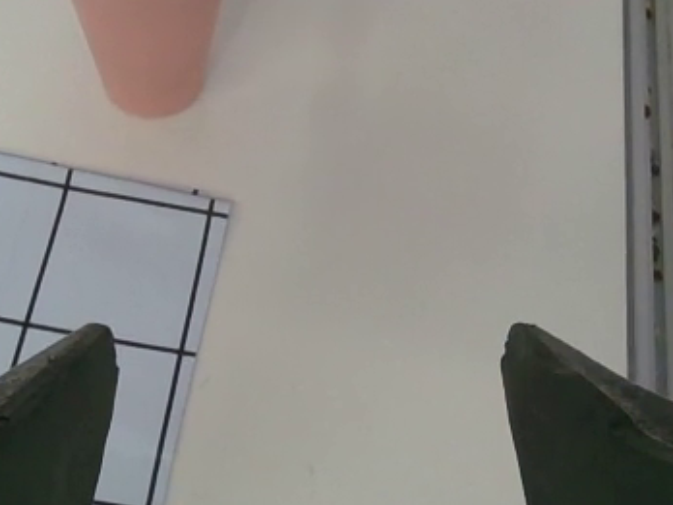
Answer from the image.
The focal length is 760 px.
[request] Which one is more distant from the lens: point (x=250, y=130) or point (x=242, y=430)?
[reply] Point (x=250, y=130) is further away.
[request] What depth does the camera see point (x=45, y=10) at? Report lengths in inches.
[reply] Approximately 18.6 inches.
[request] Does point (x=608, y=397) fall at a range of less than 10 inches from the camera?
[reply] yes
